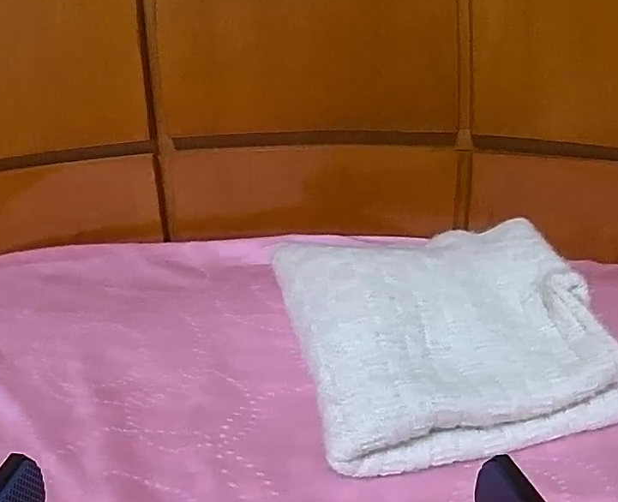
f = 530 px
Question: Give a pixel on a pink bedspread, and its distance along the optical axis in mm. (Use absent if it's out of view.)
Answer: (107, 394), 340 millimetres

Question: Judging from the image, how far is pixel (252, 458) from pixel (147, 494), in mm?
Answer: 67

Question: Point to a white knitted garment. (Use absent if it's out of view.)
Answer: (450, 347)

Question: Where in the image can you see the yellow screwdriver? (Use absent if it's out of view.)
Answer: absent

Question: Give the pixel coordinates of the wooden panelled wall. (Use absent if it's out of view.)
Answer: (304, 0)

